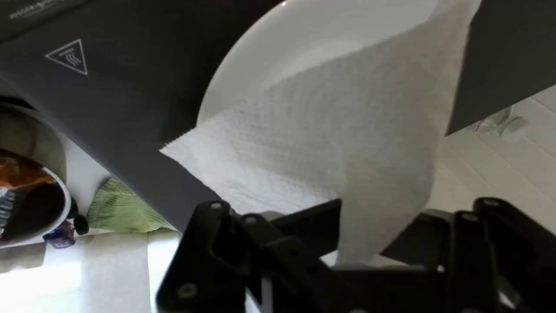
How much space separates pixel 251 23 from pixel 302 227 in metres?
0.100

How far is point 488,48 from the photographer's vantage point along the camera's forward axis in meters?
0.225

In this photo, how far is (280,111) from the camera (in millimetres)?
150

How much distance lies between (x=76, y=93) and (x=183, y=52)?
0.054 m

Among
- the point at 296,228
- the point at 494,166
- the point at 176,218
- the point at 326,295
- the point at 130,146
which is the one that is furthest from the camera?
the point at 494,166

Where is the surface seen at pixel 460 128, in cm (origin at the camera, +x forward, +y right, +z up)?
(28.2, 15.9, 2.7)

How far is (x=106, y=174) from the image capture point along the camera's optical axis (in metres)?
0.445

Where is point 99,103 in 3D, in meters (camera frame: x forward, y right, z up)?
(0.158, -0.089, 0.027)

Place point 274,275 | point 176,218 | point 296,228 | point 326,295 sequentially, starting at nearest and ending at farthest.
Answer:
1. point 326,295
2. point 274,275
3. point 296,228
4. point 176,218

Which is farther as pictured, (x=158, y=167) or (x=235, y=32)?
(x=158, y=167)

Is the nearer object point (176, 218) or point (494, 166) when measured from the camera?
point (176, 218)

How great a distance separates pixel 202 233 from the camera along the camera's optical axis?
0.110 metres

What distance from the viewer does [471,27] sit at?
205mm

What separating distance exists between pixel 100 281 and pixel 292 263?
19.48 inches

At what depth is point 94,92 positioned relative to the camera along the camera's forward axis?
6.04 inches

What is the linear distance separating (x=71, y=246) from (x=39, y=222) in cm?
15.1

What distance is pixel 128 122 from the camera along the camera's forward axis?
0.559 ft

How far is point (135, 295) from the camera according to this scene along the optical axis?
46.7 cm

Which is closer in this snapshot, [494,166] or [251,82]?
[251,82]

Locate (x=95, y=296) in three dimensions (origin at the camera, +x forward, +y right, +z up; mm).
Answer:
(462, -267, -200)

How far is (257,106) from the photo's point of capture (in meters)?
0.152

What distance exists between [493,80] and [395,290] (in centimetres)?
23.3

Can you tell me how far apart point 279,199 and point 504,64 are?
206mm
